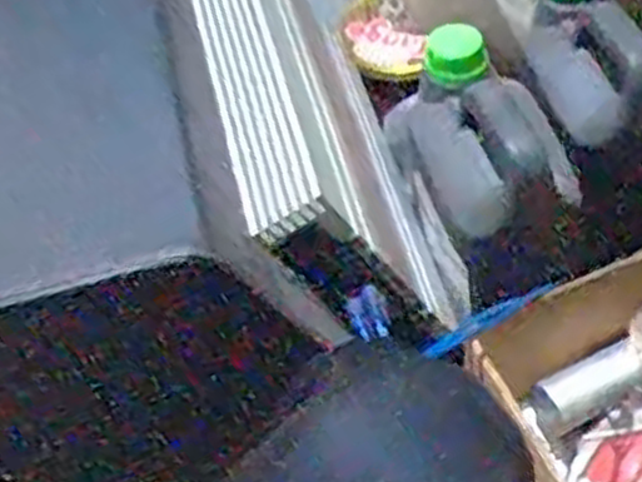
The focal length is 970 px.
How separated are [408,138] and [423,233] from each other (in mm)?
86

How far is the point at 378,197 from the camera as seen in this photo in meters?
0.74

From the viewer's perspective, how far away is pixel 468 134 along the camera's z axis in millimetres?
785

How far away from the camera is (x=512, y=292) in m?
0.80

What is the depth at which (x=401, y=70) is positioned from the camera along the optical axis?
3.592ft

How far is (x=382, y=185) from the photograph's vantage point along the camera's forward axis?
2.517 feet

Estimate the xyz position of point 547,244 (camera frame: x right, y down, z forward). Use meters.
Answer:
(0.186, 0.002, 0.780)

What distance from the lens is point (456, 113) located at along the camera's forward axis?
0.79 metres

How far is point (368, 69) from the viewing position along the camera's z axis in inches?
42.98

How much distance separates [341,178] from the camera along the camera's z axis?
0.69 m

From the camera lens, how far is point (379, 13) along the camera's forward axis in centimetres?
110.6

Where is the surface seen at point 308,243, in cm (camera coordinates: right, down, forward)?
(-0.7, 0.2, 68.7)

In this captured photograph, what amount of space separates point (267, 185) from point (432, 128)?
0.636ft

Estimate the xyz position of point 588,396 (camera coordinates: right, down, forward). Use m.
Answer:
(0.230, 0.133, 0.804)
